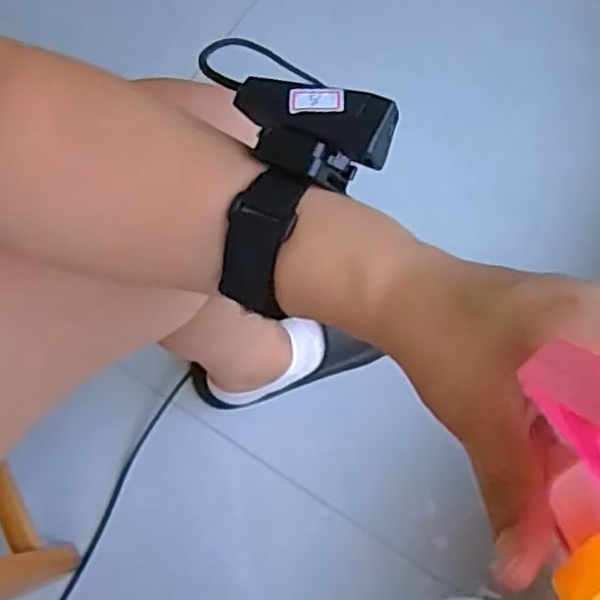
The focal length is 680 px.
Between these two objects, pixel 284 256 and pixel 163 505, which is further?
pixel 163 505

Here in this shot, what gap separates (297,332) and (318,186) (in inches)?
18.36

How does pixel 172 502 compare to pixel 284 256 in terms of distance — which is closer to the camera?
pixel 284 256

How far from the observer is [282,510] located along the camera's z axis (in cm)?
84.1

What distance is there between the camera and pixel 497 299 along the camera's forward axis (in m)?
0.254

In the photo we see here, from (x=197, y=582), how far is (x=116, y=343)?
47.2 centimetres

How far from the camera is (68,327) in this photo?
420mm

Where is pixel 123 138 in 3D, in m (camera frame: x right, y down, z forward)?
(-0.076, -0.072, 0.295)

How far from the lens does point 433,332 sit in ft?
0.855

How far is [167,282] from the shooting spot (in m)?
0.325

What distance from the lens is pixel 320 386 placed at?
2.752 feet

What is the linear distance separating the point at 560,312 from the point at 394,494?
61.4 centimetres

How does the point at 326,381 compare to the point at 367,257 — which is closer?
the point at 367,257

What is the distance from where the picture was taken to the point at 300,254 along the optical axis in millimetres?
281

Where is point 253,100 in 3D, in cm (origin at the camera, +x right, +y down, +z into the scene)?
(-2.1, -9.3, 30.4)

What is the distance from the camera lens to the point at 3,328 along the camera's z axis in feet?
1.341

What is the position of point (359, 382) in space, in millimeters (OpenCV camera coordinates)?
(75, 88, 832)

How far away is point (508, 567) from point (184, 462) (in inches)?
26.54

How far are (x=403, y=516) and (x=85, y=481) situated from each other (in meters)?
0.357

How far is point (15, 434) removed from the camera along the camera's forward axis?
49.7 cm

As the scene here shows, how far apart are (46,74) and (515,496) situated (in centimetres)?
26.0
